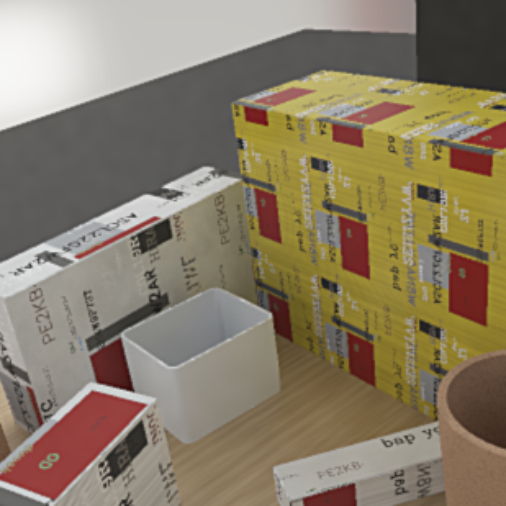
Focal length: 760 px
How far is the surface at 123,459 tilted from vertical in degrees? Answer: 0°.
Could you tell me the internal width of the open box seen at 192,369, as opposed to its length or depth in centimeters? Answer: 6.0 centimetres.
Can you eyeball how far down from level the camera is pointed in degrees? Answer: 25°.
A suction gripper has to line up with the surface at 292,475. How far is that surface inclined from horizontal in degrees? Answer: 0°.
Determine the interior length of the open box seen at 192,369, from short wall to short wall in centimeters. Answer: 7.7 centimetres.
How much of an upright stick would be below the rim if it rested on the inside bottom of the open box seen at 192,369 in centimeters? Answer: 5.5 centimetres.
